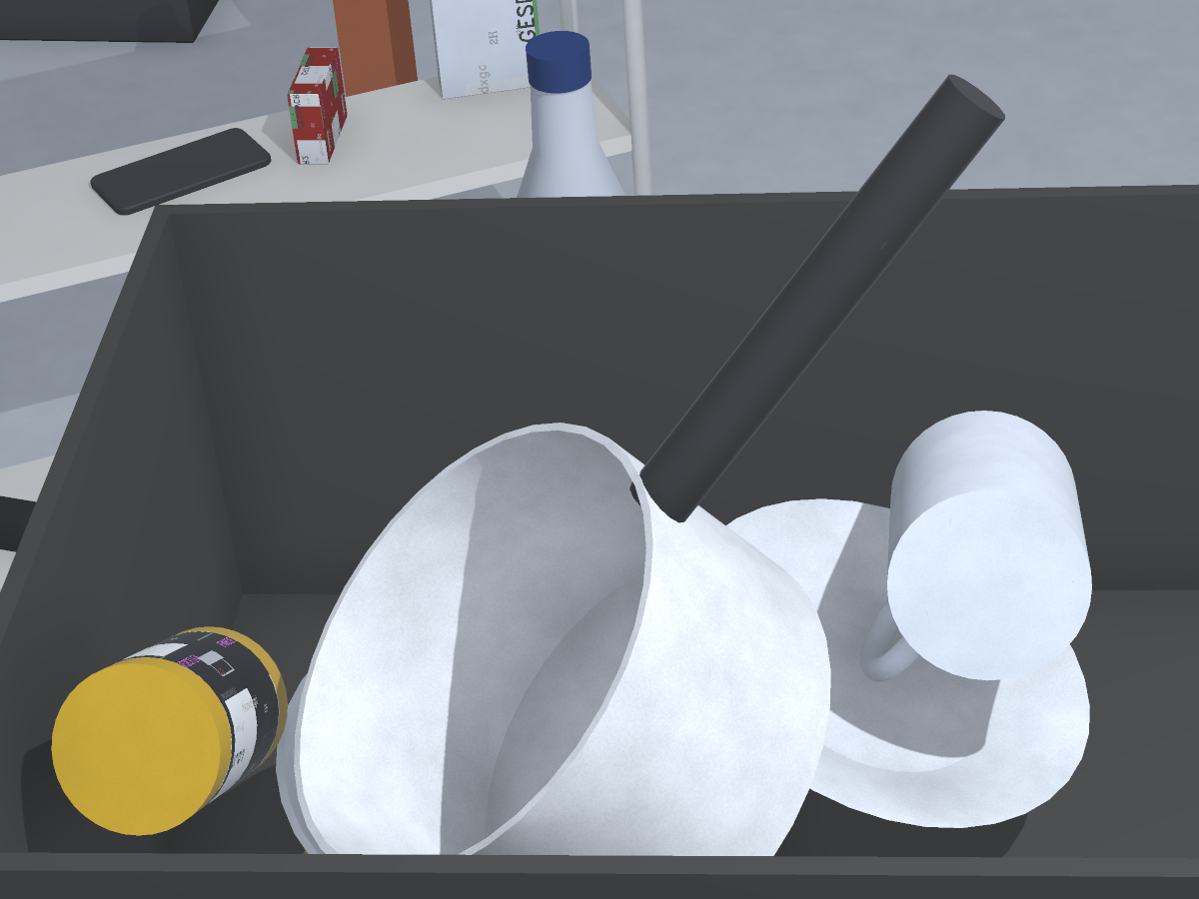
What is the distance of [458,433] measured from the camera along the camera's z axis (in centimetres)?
116.7

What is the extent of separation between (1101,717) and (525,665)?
29.9 centimetres

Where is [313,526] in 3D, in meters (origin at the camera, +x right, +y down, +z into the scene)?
(-0.136, 0.037, 1.207)

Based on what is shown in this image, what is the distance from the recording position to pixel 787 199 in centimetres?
108.3

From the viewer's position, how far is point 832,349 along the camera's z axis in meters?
1.125

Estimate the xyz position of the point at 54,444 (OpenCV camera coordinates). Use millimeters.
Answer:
(-540, -5, 2508)

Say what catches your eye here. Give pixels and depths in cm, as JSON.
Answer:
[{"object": "bottle", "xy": [168, 729], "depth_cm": 87.3}]

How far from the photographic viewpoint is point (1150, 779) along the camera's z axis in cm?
109.4

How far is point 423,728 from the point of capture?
3.095 ft

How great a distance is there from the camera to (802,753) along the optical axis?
0.845 meters

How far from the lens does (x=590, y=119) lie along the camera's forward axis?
120.0cm

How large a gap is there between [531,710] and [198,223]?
28.7 cm

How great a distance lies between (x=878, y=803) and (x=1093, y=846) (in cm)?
13.1

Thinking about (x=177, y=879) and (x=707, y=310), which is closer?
(x=177, y=879)

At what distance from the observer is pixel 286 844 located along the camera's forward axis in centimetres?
109.6

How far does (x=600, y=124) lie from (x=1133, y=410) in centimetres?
120.9

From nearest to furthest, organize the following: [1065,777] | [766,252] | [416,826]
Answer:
1. [416,826]
2. [1065,777]
3. [766,252]

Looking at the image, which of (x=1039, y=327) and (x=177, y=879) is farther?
(x=1039, y=327)
